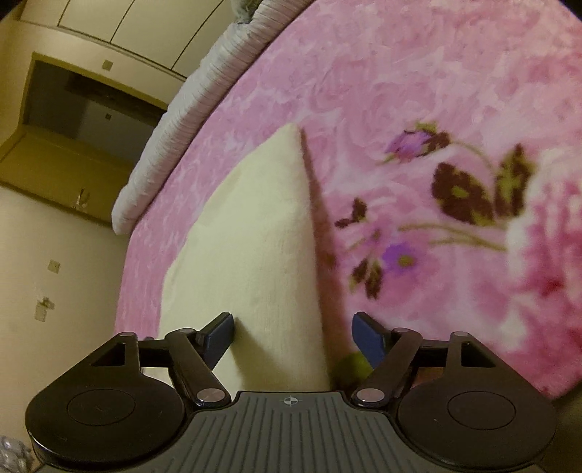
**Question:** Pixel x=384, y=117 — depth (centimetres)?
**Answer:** That's 18.0 centimetres.

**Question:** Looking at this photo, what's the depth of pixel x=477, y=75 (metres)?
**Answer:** The depth is 0.120 metres.

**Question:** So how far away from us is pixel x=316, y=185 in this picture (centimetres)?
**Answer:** 22.2 centimetres or so.

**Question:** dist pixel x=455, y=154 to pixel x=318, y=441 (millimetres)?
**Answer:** Best guess: 154 millimetres.

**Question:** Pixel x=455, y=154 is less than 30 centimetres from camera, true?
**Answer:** Yes

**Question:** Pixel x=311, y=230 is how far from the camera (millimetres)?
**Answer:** Close to 190 millimetres.

